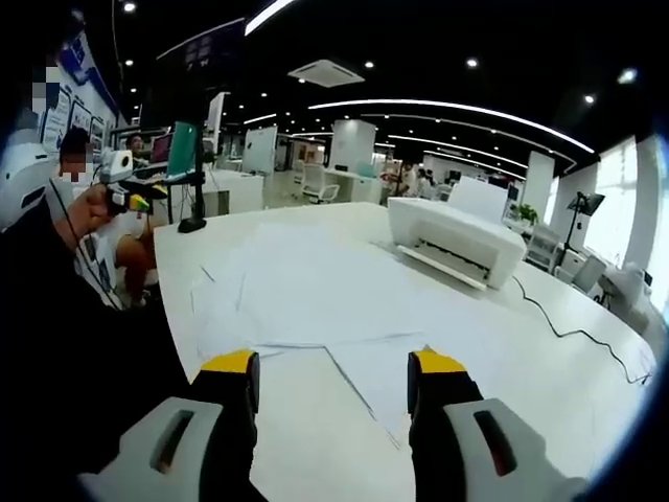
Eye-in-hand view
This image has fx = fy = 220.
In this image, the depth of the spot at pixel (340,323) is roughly 32.1 centimetres.
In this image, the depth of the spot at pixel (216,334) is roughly 25.7 centimetres.
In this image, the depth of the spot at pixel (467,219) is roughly 52.7 centimetres.
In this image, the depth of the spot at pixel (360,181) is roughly 383.6 centimetres.
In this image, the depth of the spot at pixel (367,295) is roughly 40.2 centimetres.
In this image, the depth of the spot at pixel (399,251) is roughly 63.2 centimetres.
